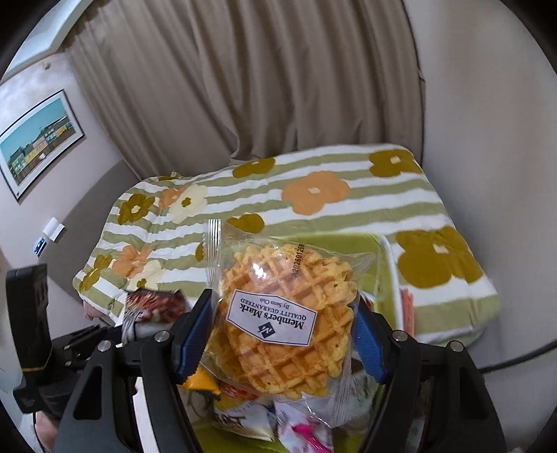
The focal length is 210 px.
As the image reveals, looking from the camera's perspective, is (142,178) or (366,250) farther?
(142,178)

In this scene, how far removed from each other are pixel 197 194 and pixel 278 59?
91.7 centimetres

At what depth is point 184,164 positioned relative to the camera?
1.52 metres

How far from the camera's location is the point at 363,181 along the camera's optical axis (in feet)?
2.69

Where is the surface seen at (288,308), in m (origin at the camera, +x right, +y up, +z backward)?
(0.004, -0.035, -0.099)

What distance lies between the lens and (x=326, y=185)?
879 millimetres

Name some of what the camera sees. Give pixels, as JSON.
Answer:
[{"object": "chip bag", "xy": [153, 303]}, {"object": "clear-wrapped waffle pack", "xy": [289, 313]}]

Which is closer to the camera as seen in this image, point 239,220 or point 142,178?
point 239,220

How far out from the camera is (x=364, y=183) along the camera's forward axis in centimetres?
81.4

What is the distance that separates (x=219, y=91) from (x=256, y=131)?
0.36m

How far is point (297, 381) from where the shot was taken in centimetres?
8.2

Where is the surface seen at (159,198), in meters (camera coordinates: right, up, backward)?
(-0.810, 0.262, -1.270)

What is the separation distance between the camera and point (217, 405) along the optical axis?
202 mm

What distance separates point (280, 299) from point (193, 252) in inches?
32.36

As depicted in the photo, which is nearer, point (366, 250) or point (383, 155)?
point (366, 250)

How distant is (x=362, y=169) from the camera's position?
0.88m

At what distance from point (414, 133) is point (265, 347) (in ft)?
4.48

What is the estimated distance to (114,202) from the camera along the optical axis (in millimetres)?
1246
